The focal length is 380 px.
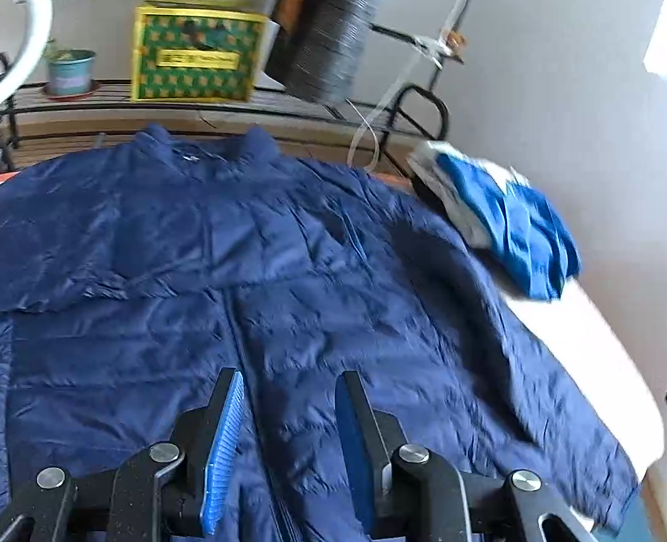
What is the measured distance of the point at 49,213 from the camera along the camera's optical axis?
334 millimetres

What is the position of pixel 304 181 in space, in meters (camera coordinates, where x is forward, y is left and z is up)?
(0.517, 0.038, 0.123)

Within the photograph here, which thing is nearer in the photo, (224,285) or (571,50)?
(224,285)

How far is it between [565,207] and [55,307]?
1.38m

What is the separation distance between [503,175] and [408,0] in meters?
1.08

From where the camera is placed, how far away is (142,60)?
0.74m

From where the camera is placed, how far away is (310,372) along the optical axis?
30.0 centimetres

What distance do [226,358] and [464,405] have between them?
21.6 cm

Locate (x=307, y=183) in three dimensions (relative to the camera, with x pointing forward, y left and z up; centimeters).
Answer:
(51.6, 3.4, 12.0)

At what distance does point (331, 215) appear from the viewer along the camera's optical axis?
47.3cm

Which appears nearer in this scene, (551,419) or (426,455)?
(426,455)

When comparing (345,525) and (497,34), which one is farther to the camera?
(497,34)

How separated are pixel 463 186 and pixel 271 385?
40.0 centimetres

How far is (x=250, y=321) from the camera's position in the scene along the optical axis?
0.33 meters

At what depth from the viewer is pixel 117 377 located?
24.1 centimetres

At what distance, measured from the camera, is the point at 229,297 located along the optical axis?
0.34 meters

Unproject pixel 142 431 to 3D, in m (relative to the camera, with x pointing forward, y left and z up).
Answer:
(0.220, 0.127, -0.109)

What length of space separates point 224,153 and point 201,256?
0.23 m

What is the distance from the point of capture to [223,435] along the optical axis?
0.272 feet

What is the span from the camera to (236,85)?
896 mm

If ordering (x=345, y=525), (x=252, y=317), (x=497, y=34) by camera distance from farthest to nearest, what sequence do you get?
(x=497, y=34)
(x=252, y=317)
(x=345, y=525)

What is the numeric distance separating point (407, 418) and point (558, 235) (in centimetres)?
49.5

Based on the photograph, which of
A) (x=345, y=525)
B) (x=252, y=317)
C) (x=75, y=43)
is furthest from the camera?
(x=75, y=43)
